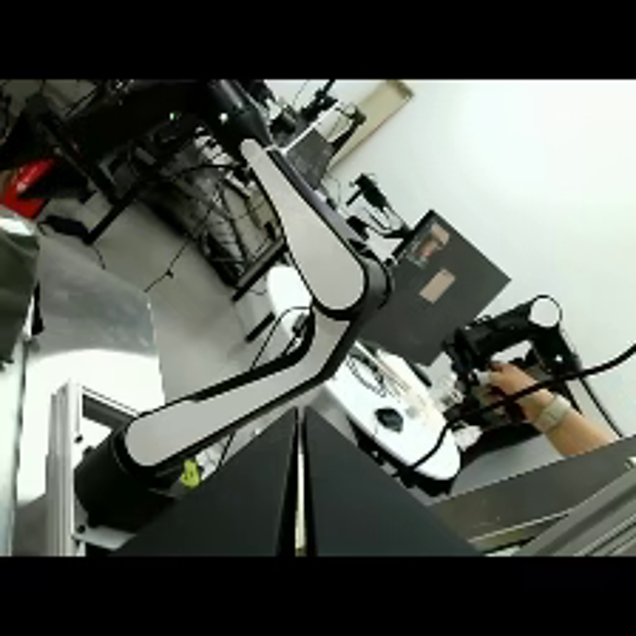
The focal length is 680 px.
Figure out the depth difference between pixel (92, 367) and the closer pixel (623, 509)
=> 62.6 cm
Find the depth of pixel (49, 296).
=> 102.2 cm
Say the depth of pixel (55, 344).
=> 94.9 cm
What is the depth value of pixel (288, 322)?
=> 179.3 cm
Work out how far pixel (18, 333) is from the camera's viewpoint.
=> 85.1 cm
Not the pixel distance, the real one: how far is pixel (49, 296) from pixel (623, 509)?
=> 87.1 cm
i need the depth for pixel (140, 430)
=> 71.4 cm
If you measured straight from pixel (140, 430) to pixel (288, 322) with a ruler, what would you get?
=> 109.5 cm
